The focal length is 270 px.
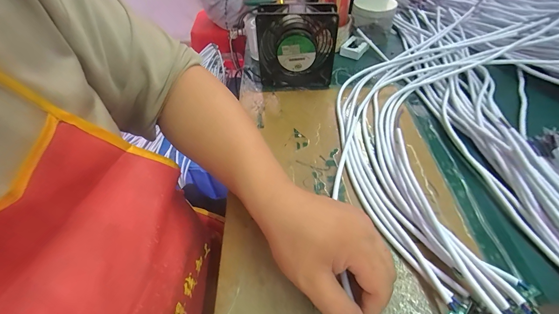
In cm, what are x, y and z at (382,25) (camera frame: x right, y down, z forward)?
(21.4, -27.5, 55.7)

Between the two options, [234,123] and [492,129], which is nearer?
[234,123]

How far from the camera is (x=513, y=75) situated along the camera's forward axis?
424 millimetres

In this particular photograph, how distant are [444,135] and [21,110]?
437mm

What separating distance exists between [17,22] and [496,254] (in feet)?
1.431

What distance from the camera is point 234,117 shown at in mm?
288

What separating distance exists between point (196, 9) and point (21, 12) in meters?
1.087

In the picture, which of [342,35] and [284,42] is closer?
[284,42]

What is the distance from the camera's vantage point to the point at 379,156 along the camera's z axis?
34.6 centimetres

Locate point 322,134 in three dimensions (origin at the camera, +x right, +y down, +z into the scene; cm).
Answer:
(6.2, -3.2, 38.4)

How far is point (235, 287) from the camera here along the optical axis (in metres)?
0.256

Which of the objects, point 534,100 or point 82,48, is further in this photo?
point 534,100

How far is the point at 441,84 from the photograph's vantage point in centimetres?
41.9

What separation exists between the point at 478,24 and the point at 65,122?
653 mm

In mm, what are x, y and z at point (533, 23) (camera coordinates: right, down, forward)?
(402, -211, 424)

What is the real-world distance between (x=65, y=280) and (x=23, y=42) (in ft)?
0.530

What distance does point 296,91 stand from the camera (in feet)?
1.501

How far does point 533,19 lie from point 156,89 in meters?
0.574

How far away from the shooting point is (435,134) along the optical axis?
1.218ft

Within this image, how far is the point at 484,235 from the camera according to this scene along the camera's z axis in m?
0.281

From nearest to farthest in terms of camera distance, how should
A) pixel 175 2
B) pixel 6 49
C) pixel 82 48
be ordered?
pixel 6 49, pixel 82 48, pixel 175 2

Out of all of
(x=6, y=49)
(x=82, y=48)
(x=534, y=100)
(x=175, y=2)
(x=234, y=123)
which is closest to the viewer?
(x=6, y=49)

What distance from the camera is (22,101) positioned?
0.165m
